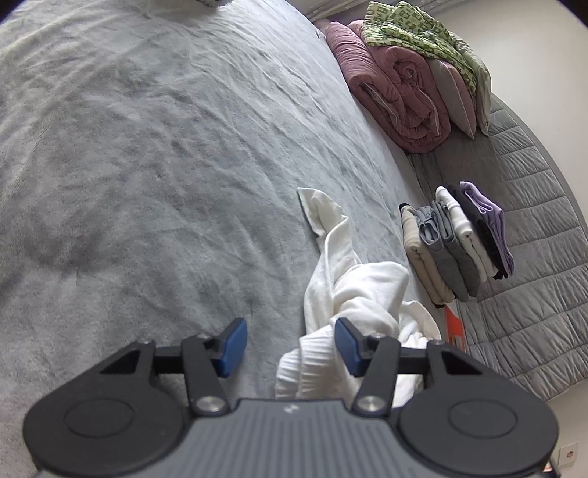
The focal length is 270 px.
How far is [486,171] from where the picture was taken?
85.3 cm

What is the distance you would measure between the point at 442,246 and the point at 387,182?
0.197 m

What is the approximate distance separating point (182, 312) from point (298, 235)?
128 millimetres

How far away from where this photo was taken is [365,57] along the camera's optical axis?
750 mm

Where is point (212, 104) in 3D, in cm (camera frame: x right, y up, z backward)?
(-6.7, 13.3, -20.3)

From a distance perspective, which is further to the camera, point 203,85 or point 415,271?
point 415,271

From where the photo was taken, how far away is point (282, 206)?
23.0 cm

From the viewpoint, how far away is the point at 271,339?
0.171 meters

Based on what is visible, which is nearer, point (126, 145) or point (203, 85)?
point (126, 145)

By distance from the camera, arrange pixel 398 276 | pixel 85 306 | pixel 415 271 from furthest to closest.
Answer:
pixel 415 271
pixel 398 276
pixel 85 306

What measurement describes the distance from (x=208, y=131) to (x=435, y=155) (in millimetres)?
1113

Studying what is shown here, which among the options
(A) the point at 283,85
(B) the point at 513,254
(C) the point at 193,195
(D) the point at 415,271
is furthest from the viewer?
(B) the point at 513,254

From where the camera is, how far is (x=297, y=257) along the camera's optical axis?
22.1cm

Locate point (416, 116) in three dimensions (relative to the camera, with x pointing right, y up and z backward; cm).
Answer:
(48.9, 55.1, -87.7)

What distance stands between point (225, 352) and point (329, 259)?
14.1 cm

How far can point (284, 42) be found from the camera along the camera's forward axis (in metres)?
0.468

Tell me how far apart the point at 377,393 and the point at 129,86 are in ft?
0.723

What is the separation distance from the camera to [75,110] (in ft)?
0.343

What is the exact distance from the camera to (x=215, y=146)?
0.190 metres

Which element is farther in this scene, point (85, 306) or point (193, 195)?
point (193, 195)

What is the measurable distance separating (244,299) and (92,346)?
9.5 cm

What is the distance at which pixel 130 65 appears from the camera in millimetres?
142

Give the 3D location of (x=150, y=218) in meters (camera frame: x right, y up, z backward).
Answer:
(-0.074, 0.021, -0.131)
